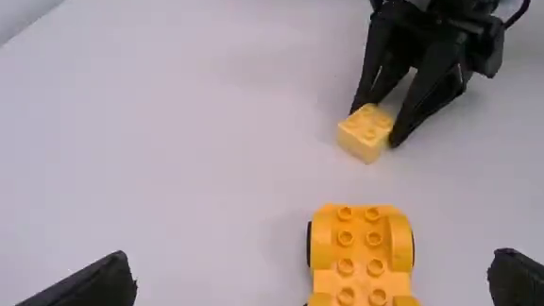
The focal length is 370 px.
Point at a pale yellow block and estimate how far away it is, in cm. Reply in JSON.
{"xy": [364, 130], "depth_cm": 26.9}
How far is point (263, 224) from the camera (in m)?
0.241
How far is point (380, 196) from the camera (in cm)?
25.3
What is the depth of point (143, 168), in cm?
27.4
